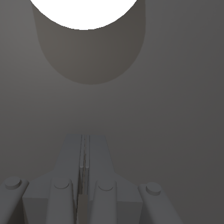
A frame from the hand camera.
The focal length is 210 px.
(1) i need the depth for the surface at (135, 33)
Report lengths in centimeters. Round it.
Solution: 10 centimetres
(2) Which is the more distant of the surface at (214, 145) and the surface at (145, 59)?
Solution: The surface at (214, 145)
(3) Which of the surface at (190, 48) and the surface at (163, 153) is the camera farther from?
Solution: The surface at (163, 153)
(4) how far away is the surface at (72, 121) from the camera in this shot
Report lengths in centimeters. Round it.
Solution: 11 centimetres
